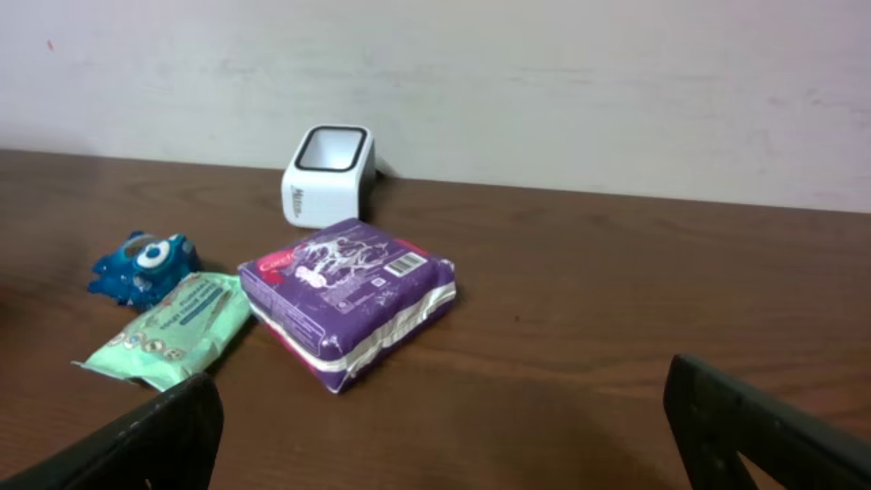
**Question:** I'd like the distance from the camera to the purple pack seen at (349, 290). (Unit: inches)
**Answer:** 12.2

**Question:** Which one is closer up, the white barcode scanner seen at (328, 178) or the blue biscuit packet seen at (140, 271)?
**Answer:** blue biscuit packet

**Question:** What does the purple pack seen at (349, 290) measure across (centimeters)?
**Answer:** 11.8

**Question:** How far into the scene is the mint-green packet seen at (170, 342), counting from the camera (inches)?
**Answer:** 12.0

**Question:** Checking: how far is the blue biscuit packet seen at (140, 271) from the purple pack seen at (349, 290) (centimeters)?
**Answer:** 17.3

